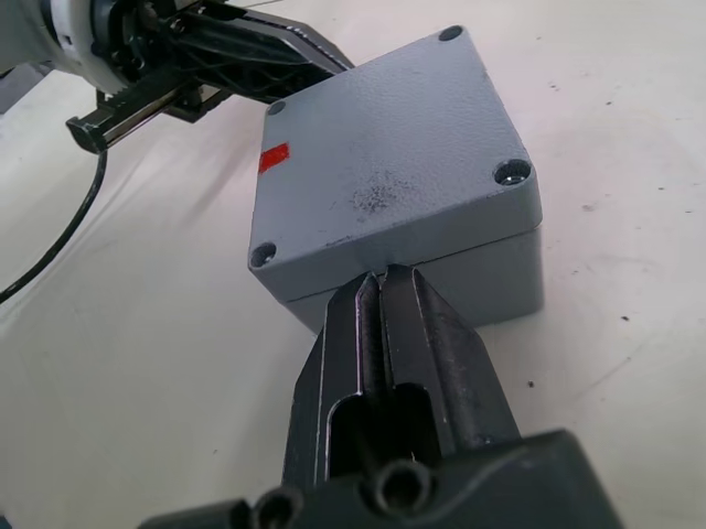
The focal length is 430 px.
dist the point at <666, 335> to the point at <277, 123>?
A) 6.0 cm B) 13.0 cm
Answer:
B
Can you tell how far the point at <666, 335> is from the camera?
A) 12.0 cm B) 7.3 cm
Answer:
A
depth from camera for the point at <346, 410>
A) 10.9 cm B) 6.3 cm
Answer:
B
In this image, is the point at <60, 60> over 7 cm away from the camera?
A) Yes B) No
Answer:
A
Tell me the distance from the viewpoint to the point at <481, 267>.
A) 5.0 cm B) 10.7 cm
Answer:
B
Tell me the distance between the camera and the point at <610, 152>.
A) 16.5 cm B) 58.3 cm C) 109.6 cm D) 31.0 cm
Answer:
A
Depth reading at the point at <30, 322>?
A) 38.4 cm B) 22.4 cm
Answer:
B
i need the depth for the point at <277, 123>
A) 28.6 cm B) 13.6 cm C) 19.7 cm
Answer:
B
